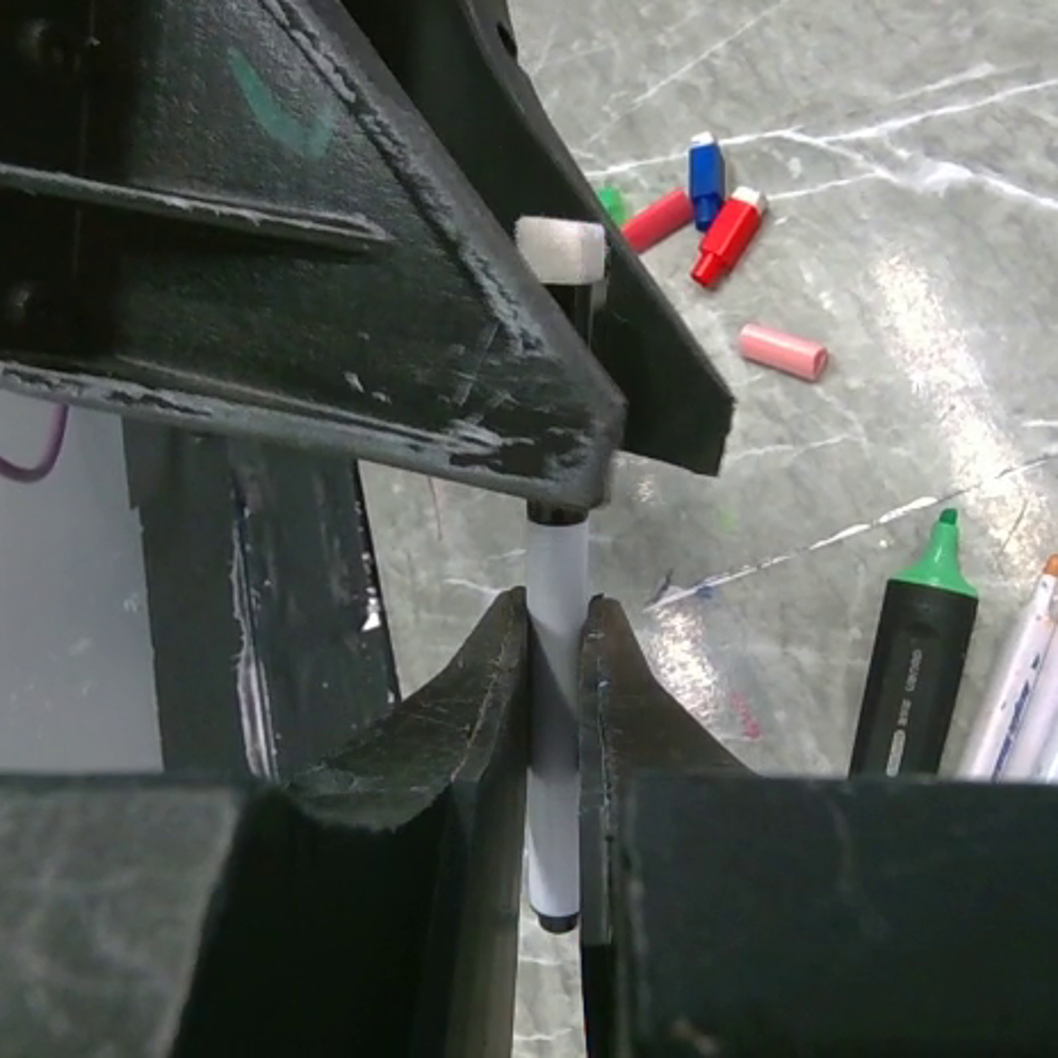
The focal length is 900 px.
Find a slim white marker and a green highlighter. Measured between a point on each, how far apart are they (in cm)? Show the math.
Slim white marker: at (1018, 664), depth ≈ 26.6 cm
Green highlighter: at (926, 619), depth ≈ 27.2 cm
Offset in the image plane ≈ 2.8 cm
Depth offset = 27.2 − 26.6 = 0.6 cm
Total distance = √(offset in the image plane² + depth offset²) = √(2.8² + 0.6²) = 2.9 cm
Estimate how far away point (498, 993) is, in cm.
7.6
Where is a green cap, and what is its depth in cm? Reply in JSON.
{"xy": [936, 568], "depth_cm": 27.7}
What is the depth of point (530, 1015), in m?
0.30
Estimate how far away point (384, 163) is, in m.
0.10
